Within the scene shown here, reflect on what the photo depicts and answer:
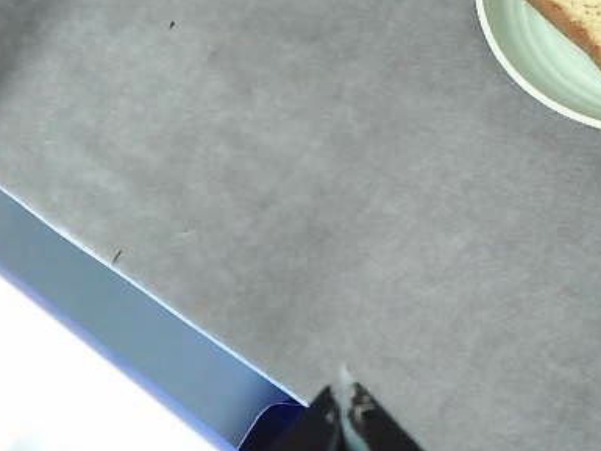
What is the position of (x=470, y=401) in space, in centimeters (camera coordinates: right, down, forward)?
(8.0, 8.3, 32.3)

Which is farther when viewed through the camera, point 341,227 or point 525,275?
point 341,227

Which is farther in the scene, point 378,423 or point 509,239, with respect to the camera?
point 509,239

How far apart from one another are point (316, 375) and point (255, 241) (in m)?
0.085

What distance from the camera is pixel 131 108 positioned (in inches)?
18.16

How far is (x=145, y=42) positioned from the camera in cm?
47.3

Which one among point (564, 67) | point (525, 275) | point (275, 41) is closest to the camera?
point (525, 275)

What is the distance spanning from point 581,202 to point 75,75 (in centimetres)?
33.7

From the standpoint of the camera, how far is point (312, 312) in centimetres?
36.9

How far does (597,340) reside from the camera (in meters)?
0.308

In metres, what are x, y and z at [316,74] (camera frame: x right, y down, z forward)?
(0.009, -0.087, 0.413)

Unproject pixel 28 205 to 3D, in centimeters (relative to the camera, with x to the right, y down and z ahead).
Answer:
(-17.4, -1.2, 46.9)

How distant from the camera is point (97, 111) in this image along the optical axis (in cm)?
47.2

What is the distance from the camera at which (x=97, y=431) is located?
16.02 inches

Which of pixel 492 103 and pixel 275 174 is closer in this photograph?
pixel 492 103

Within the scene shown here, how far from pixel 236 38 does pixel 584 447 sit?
30.6cm

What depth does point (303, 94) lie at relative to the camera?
1.353ft

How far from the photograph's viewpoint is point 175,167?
43.3cm

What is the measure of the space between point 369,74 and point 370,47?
0.017 metres

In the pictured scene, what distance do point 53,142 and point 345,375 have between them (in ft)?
0.888

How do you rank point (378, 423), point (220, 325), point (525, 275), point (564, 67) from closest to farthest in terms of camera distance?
point (378, 423) → point (525, 275) → point (564, 67) → point (220, 325)

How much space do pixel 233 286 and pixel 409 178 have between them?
0.114m

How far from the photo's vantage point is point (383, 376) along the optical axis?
1.126 ft
